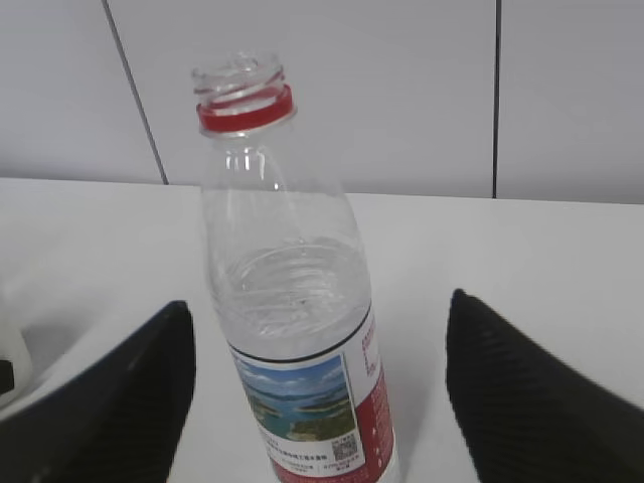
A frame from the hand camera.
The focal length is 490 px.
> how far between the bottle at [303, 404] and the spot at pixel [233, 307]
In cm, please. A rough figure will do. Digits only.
5
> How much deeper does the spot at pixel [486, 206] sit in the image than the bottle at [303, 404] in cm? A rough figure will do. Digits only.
28
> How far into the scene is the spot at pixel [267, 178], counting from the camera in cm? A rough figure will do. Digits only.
16
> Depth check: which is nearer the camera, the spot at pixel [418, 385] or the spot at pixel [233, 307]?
spot at pixel [233, 307]
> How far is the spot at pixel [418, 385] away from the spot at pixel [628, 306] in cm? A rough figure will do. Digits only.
16
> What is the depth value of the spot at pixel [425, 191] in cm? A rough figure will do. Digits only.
53
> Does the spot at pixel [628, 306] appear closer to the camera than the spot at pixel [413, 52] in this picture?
Yep.
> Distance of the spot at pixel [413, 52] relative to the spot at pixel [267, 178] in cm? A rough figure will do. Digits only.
34
